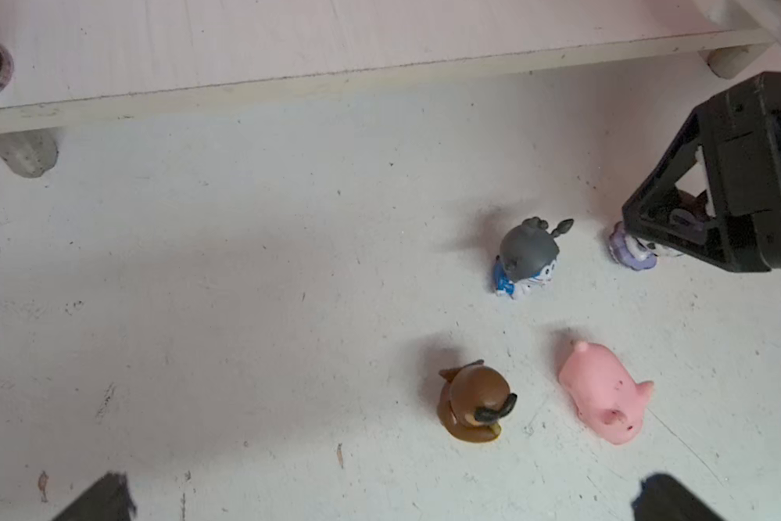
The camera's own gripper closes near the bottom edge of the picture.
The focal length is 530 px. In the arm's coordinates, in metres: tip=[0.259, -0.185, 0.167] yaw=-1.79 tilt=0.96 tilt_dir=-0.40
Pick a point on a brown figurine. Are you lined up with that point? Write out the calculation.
Brown figurine: pixel (469, 400)
Going straight down, the gripper lands at: (298, 498)
Offset right in the picture ≈ 0.067 m
Offset up in the picture ≈ 0.034 m
Picture right, in the arm's axes = (cos(yaw), sin(yaw)) = (cos(-1.79), sin(-1.79)) = (-0.217, -0.976)
Picture up, in the arm's axes = (-sin(yaw), cos(yaw)) = (0.976, -0.217)
Move = offset right × picture right + offset up × picture up = 0.067 × (-0.217, -0.976) + 0.034 × (0.976, -0.217) = (0.019, -0.073) m
New position = tip + move = (0.259, -0.185) + (0.019, -0.073) = (0.278, -0.258) m
Distance to move = √(0.019² + (-0.073)²) = 0.075 m
Lined up (within 0.02 m)? 0.075 ≥ 0.02, so no
